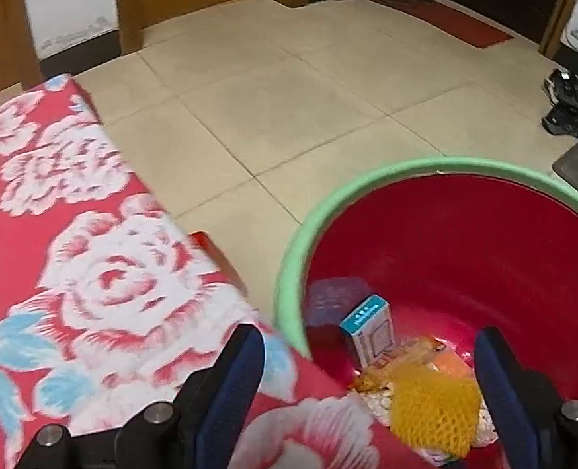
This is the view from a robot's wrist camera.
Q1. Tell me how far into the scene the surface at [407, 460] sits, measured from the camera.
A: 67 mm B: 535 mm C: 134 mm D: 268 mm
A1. C

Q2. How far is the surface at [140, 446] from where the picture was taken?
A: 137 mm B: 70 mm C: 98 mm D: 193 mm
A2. B

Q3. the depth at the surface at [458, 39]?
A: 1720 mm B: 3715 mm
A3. A

